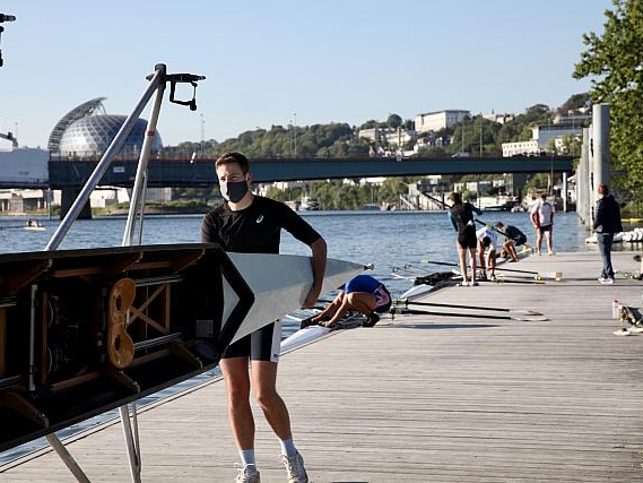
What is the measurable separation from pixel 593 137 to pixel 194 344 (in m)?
44.4

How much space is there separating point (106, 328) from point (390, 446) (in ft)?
10.6

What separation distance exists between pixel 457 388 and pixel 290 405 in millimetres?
1666

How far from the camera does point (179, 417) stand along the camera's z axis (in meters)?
9.00

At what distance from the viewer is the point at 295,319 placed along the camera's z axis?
1960 cm

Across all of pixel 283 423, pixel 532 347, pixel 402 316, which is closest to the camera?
pixel 283 423

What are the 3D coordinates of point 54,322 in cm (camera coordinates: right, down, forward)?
(-114, 35, 485)

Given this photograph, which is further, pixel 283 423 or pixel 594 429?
pixel 594 429

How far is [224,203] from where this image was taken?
6408mm

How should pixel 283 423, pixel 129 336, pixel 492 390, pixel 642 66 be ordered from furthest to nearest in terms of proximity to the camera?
pixel 642 66 → pixel 492 390 → pixel 283 423 → pixel 129 336

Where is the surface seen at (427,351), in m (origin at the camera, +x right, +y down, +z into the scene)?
(1.23, 1.27, 13.03)

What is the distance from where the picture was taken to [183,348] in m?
5.97

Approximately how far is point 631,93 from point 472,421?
102ft

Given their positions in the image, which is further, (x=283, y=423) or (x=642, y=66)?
(x=642, y=66)

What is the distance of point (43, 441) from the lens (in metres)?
10.4

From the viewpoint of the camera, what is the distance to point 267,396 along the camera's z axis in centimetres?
637

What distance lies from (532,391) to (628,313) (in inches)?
220

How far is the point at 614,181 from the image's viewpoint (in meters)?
53.9

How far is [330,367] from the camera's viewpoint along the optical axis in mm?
11843

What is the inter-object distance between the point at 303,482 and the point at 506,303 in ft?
42.7

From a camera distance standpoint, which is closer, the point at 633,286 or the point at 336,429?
the point at 336,429

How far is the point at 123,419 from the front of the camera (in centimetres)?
614

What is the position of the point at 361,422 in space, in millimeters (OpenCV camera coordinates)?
(305, 1396, 8701)
